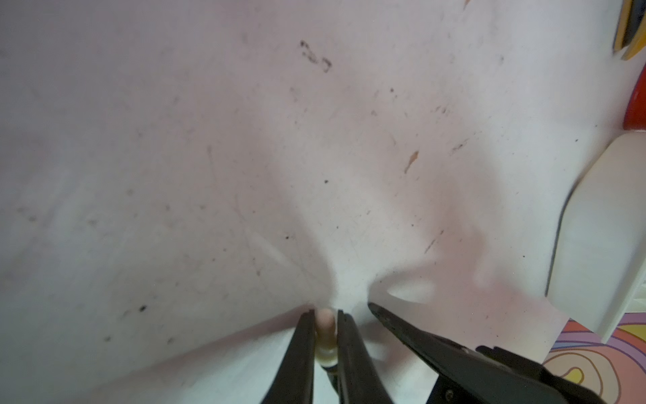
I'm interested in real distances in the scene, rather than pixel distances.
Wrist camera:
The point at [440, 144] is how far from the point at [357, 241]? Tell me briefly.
It comes to 2.3 inches.
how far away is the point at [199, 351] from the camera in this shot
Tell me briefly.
It's 3.1 inches away.
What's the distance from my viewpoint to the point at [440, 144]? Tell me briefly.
Depth: 4.2 inches.
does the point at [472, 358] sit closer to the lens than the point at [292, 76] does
nope
